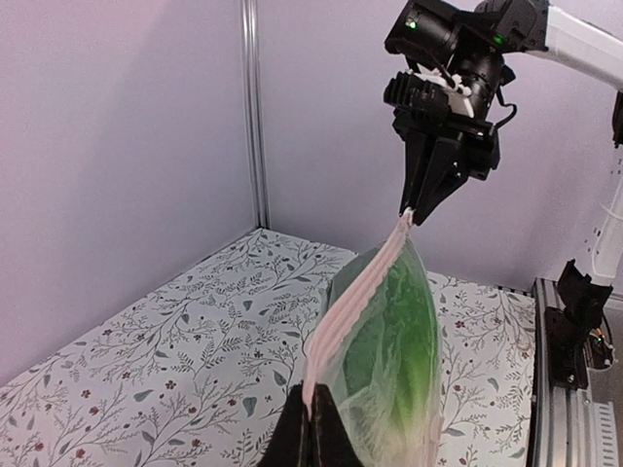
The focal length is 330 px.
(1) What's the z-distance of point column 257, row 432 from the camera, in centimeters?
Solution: Maybe 35.6 cm.
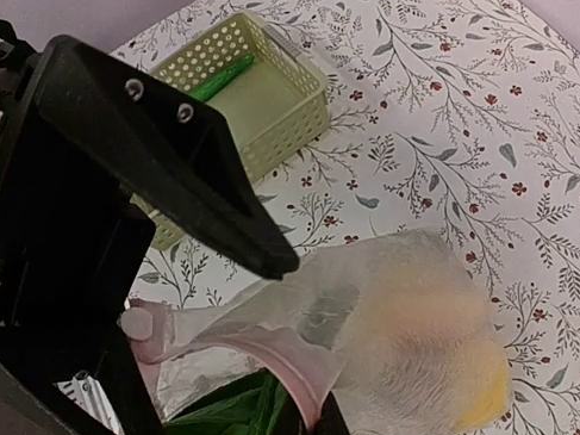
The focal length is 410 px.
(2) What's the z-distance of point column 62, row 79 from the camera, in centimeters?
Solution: Maybe 8.6 cm.
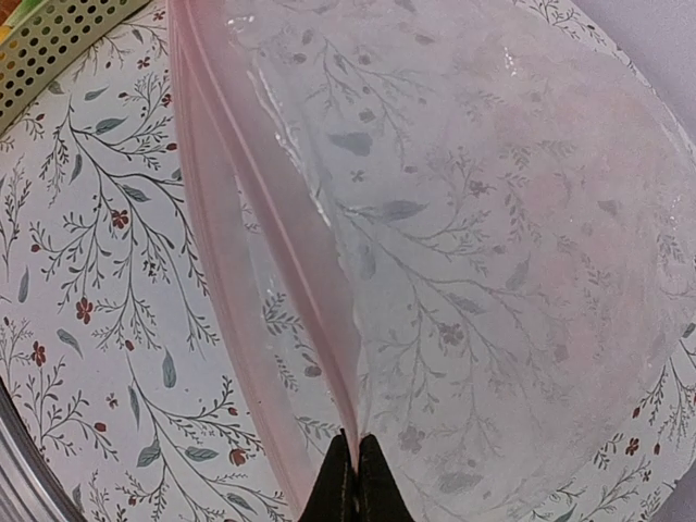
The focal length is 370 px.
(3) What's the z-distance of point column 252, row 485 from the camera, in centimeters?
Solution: Maybe 21.1 cm.
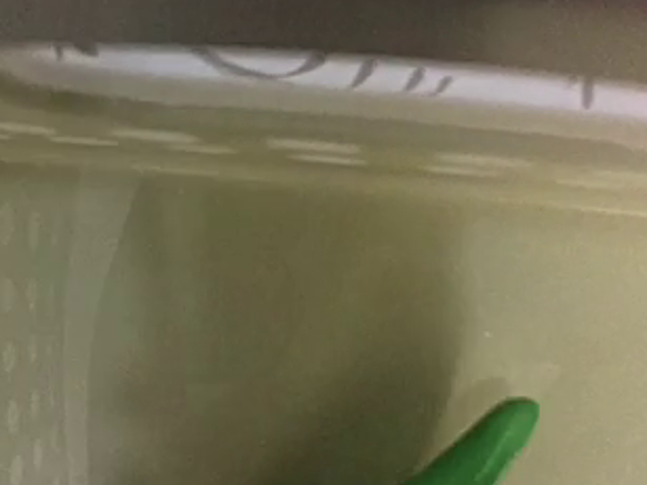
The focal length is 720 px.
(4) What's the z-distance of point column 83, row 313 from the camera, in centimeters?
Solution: Maybe 10.4 cm.
